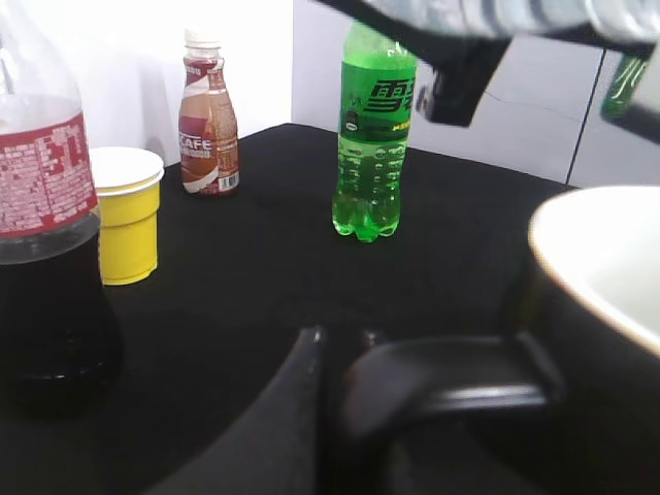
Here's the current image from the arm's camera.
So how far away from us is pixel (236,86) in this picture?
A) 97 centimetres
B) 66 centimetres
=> B
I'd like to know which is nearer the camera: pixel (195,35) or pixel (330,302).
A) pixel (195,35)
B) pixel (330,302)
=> B
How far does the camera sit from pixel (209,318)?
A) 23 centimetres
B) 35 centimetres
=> B
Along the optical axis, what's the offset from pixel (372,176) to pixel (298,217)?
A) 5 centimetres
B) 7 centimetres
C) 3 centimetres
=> B
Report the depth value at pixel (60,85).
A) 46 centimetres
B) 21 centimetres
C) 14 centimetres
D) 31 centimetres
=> B
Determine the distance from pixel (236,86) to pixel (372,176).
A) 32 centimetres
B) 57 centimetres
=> A
